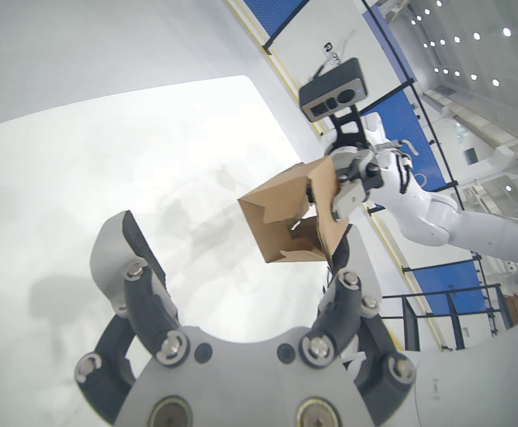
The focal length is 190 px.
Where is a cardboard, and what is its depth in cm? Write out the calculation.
Position in the image: (272, 208)
Opposite edges: (251, 230), (331, 208)
Span in the image = √((331 − 251)² + (230 − 208)²) = 83 px
True span ≈ 8.3 cm
Depth = focal length × true span / span in the image = 190 × 8.3 / 83 = 19.0 cm
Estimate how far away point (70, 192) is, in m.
0.21
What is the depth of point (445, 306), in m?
2.95
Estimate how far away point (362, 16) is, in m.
1.89
